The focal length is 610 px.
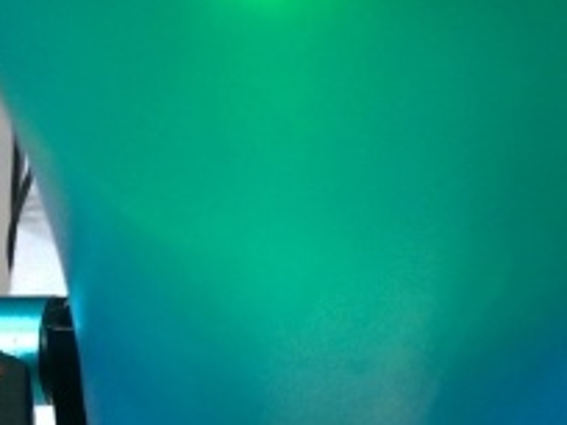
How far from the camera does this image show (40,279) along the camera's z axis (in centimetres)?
29.6

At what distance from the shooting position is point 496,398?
5.8 cm

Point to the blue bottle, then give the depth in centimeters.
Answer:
(348, 259), 4.9 centimeters

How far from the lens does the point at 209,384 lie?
0.06 meters

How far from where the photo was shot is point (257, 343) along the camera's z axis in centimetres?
5.3

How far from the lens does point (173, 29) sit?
42 millimetres

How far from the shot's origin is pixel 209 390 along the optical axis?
0.06 m

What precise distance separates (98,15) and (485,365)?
44 mm

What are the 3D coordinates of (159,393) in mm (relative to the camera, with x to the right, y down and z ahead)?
(-12, 18, 59)

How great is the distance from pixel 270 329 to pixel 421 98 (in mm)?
23

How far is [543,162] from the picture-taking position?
1.82 inches

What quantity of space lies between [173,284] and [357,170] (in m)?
0.02

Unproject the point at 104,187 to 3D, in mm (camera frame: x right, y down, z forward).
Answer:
(-15, -2, 50)

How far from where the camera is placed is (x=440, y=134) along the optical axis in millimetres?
45

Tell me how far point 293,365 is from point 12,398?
3.5 cm
